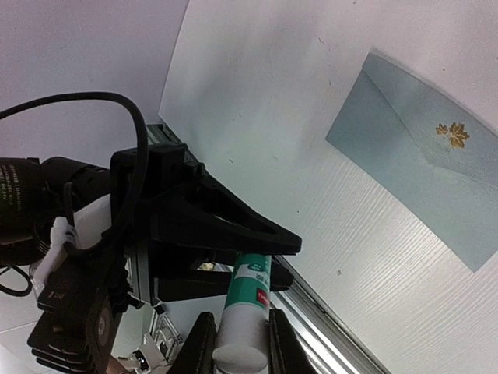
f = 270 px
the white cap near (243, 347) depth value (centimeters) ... 7.7
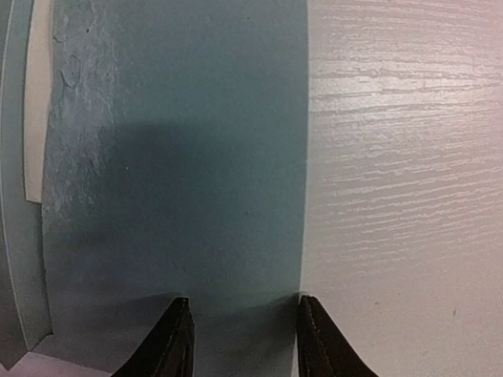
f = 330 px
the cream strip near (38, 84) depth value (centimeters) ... 9.0
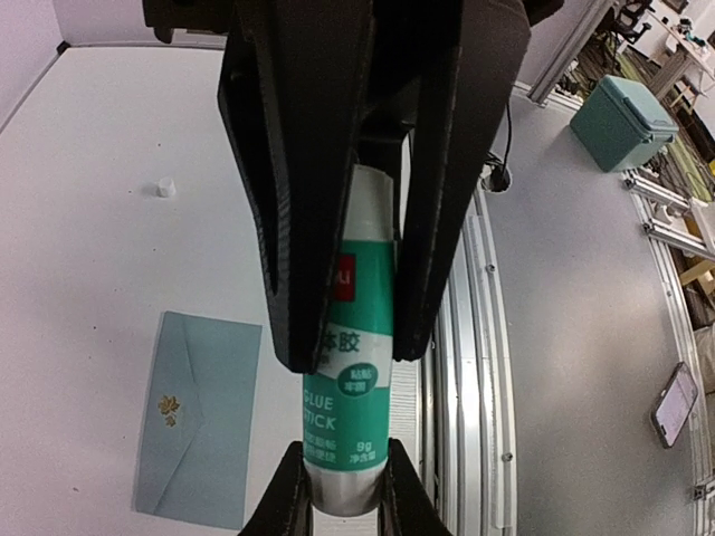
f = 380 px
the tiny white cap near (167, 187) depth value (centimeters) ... 43.7
